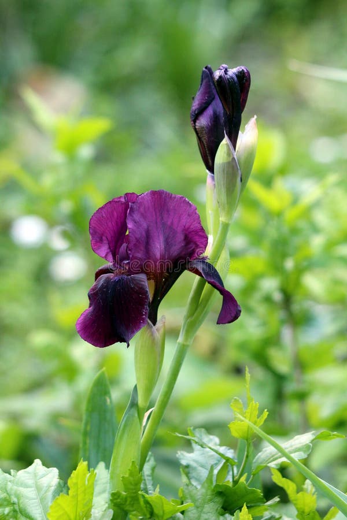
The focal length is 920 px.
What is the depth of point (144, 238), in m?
0.509
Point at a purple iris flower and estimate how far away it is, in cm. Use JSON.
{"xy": [143, 264], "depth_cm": 51.5}
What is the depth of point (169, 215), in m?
0.511
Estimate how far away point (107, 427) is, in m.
0.604
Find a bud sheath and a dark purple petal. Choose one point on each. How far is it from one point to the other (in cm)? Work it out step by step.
Bud sheath: at (227, 180), depth ≈ 51.9 cm
Dark purple petal: at (207, 118), depth ≈ 53.3 cm
Difference across the image ≈ 3.8 cm
Depth difference = 53.3 - 51.9 = 1.4 cm
Distance = √(difference across the image² + depth difference²) = √(3.8² + 1.4²) = 4.0 cm
